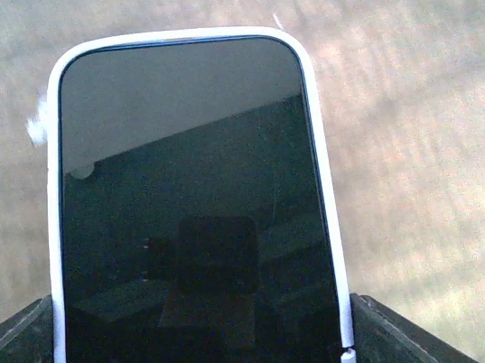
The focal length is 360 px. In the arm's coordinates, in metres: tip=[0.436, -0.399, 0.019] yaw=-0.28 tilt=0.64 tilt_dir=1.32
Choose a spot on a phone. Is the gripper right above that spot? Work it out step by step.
Phone: at (200, 281)
Spot straight below the gripper: (204, 318)
Error right in the image ≈ -0.001 m
Error up in the image ≈ 0.010 m
Image right, in the arm's axes = (cos(yaw), sin(yaw)) = (cos(-0.28), sin(-0.28)) = (0.961, -0.276)
Image up, in the arm's axes = (-sin(yaw), cos(yaw)) = (0.276, 0.961)
Move = error right × image right + error up × image up = -0.001 × (0.961, -0.276) + 0.010 × (0.276, 0.961) = (0.002, 0.010) m
New position = tip + move = (0.436, -0.399) + (0.002, 0.010) = (0.438, -0.389) m
Length of the move = √(0.002² + 0.010²) = 0.010 m
Lined up (within 0.02 m)? 0.010 < 0.02, so yes
